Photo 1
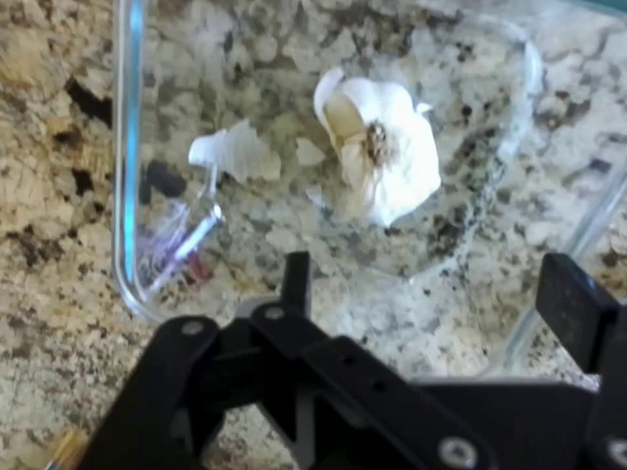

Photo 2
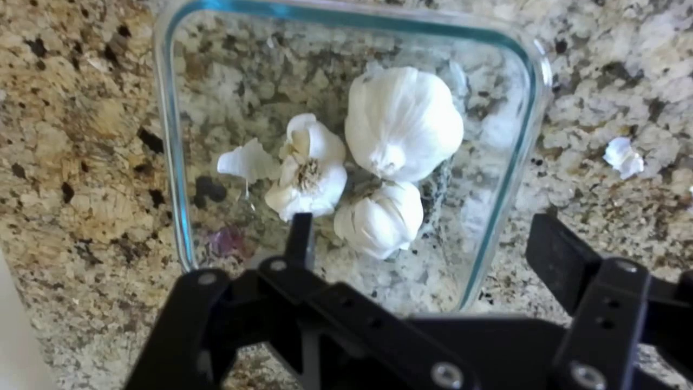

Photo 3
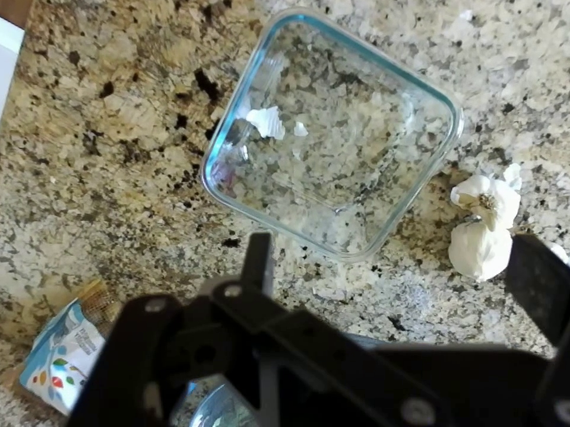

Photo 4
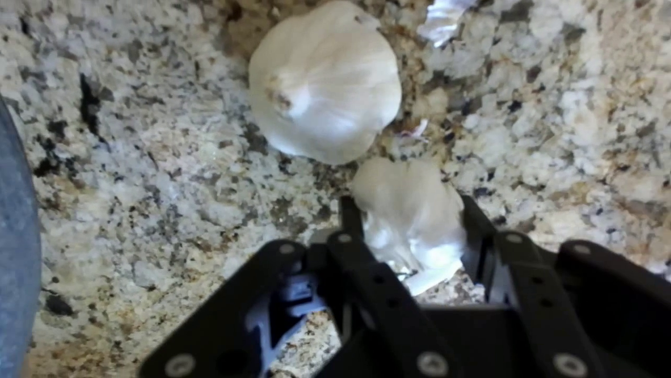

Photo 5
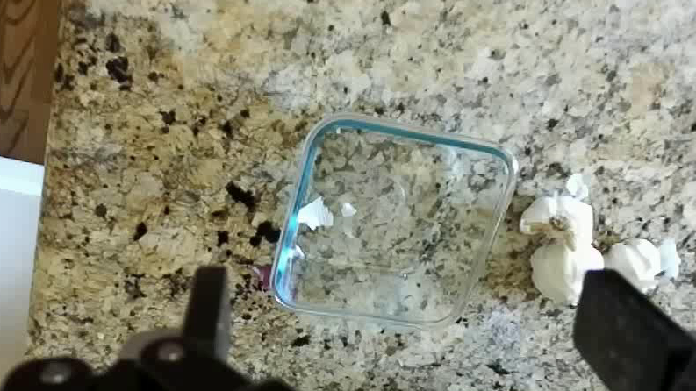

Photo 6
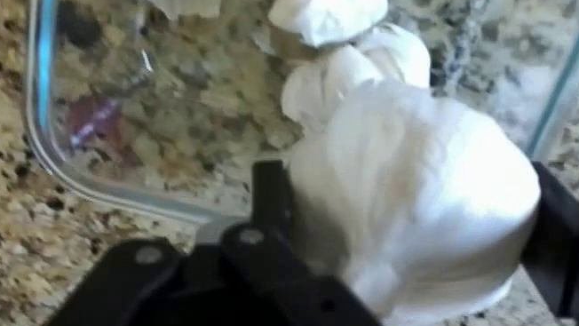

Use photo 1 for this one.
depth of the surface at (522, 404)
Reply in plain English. The surface at (522, 404) sits 8.8 cm from the camera.
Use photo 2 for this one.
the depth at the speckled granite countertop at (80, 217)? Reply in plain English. As far as I can tell, the speckled granite countertop at (80, 217) is 29.6 cm from the camera.
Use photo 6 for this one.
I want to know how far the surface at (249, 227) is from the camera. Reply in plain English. The depth of the surface at (249, 227) is 12.6 cm.
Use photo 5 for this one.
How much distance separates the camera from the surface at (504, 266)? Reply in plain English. The range from the camera to the surface at (504, 266) is 60.1 cm.
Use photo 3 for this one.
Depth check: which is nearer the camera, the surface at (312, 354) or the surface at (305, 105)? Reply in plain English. Of the surface at (312, 354) and the surface at (305, 105), nearest the camera position is the surface at (312, 354).
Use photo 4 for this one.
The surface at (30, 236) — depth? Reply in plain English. In camera coordinates, the surface at (30, 236) has a depth of 13.0 cm.
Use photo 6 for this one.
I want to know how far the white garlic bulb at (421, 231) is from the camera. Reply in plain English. The white garlic bulb at (421, 231) sits 13.4 cm from the camera.
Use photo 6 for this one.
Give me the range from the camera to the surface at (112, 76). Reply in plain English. From the lens, the surface at (112, 76) is about 26.9 cm away.
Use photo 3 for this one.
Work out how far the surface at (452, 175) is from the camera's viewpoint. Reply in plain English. The range from the camera to the surface at (452, 175) is 40.0 cm.
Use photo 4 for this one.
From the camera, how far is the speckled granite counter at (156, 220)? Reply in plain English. Relative to the camera, the speckled granite counter at (156, 220) sits at a depth of 20.3 cm.
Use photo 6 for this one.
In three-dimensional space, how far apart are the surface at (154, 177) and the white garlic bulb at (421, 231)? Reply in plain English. The surface at (154, 177) and the white garlic bulb at (421, 231) are 17.9 cm apart.
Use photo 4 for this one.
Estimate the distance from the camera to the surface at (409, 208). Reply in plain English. The distance between the camera and the surface at (409, 208) comes out to 14.9 cm.
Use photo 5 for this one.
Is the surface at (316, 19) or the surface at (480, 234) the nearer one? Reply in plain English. Of the surface at (316, 19) and the surface at (480, 234), nearest the camera position is the surface at (316, 19).
